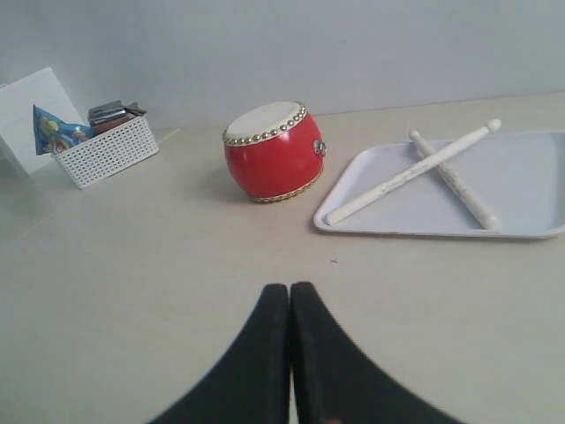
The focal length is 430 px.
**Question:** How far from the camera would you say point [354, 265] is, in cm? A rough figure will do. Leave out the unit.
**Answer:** 45

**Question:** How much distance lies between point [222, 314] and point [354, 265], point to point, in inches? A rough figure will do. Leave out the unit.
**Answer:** 6

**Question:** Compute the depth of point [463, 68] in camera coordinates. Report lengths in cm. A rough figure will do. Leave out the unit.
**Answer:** 66

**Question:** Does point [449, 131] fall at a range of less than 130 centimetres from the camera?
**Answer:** Yes

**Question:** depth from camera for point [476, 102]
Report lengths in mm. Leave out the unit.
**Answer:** 671

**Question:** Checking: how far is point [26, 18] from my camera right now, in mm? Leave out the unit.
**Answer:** 1268

